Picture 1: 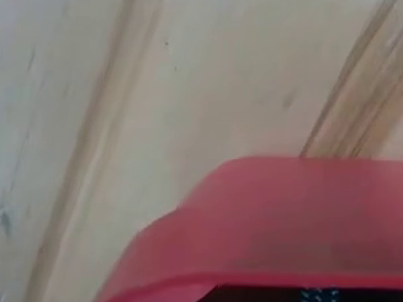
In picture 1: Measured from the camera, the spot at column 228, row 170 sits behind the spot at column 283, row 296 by 0.035 meters.
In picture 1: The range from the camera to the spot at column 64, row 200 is 0.118 meters.
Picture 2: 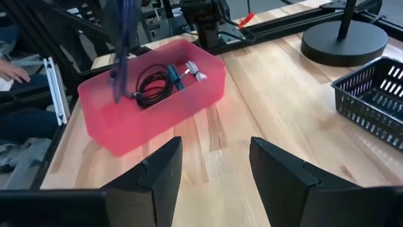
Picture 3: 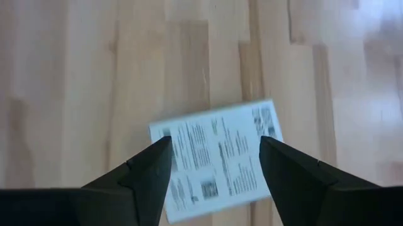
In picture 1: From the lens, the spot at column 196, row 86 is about 0.105 meters away.
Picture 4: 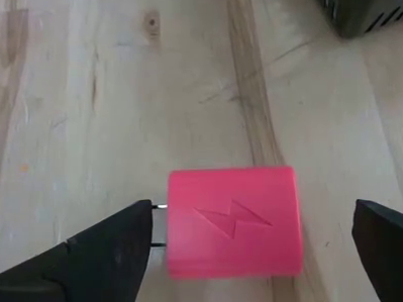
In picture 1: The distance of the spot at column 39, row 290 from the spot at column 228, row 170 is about 0.071 meters.
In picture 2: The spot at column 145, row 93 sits 0.460 meters from the camera.
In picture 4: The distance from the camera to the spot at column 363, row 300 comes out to 0.109 meters.
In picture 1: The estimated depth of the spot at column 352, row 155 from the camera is 0.105 meters.
